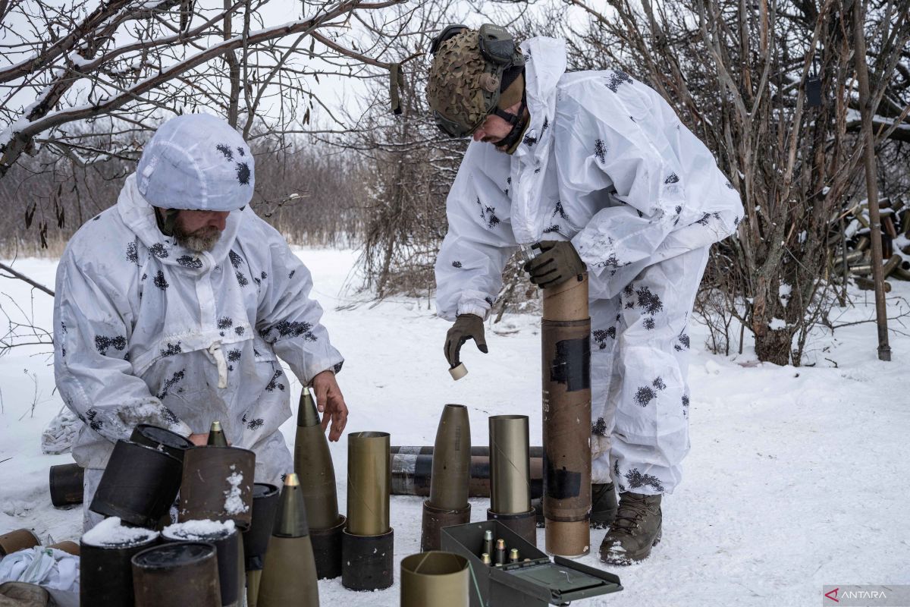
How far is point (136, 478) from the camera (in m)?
1.767
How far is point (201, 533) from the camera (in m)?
1.635
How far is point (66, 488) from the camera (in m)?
3.344
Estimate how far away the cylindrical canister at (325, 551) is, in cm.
260.2
